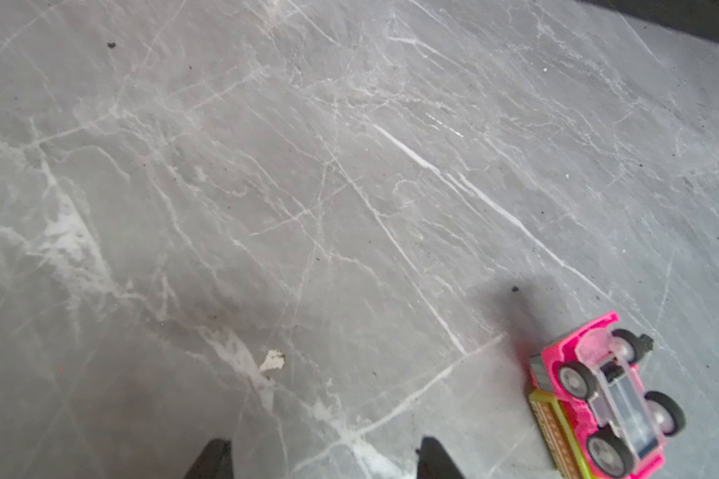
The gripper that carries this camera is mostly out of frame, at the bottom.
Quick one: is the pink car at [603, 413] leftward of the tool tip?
No.
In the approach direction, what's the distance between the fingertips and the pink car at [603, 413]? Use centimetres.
3
